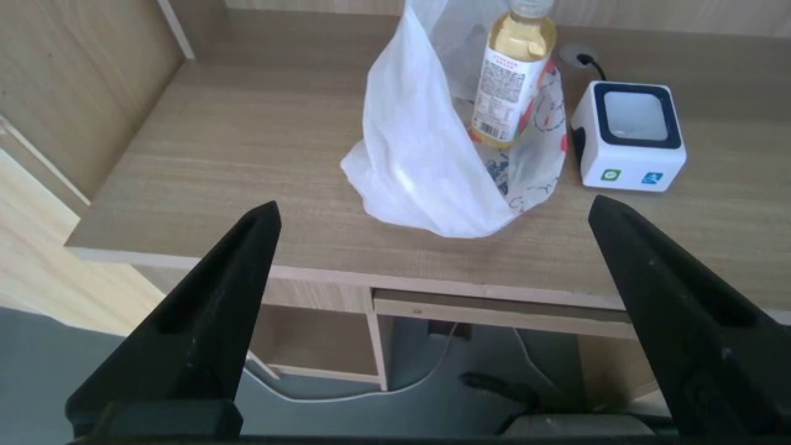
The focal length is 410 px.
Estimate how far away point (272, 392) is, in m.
1.02
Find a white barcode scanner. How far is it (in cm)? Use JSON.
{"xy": [630, 148], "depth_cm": 43.0}
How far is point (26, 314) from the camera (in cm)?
117.8
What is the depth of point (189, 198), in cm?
45.4
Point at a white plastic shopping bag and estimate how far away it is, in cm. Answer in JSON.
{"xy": [446, 186], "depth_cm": 37.6}
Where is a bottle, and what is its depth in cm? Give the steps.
Pixel: (523, 35)
Opposite edges: (484, 60), (539, 79)
Span in the image = sqrt((539 - 484)^2 + (79 - 60)^2) = 58 px
Physical span ≈ 6.0 cm
Distance from the camera = focal length * physical span / span in the image = 410 * 6.0 / 58 = 42.4 cm
